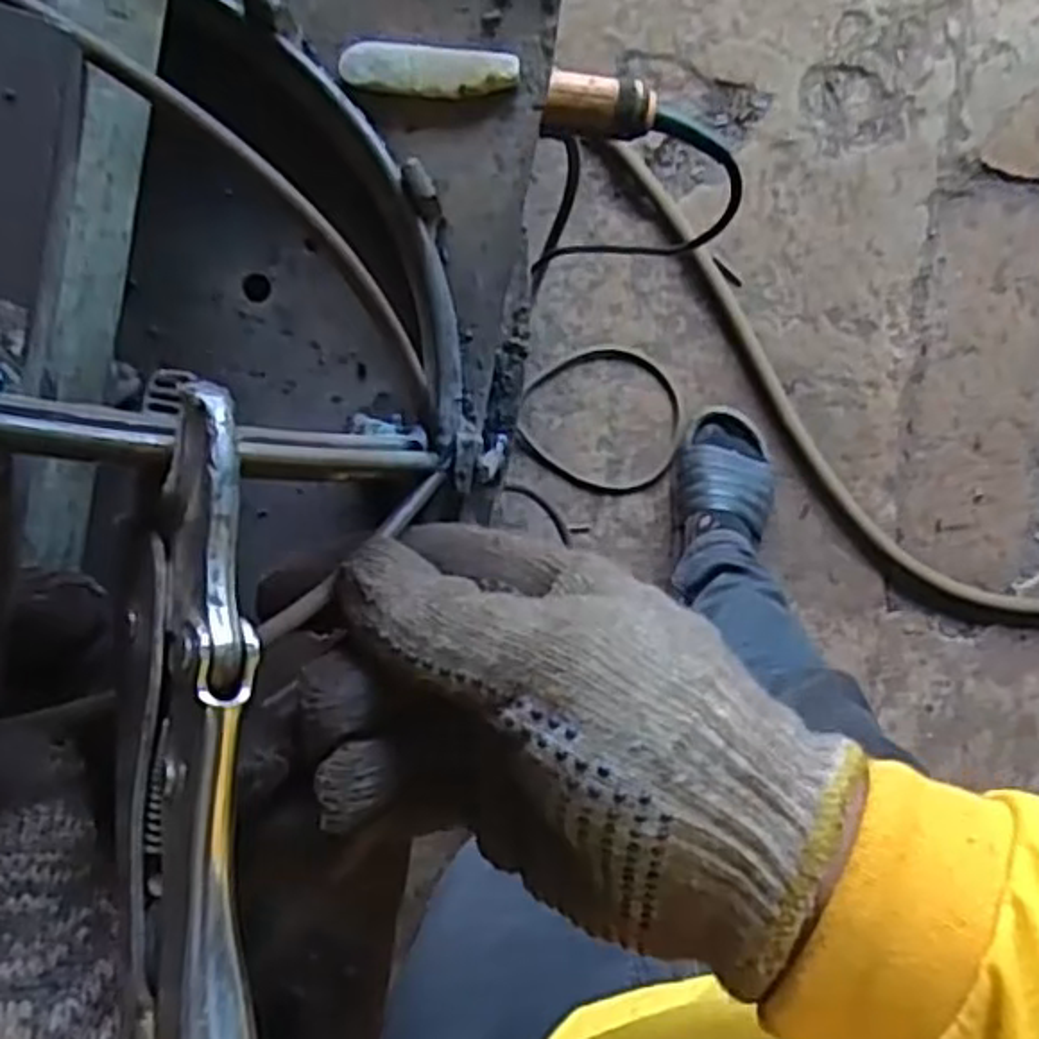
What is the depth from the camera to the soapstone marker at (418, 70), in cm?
27.5
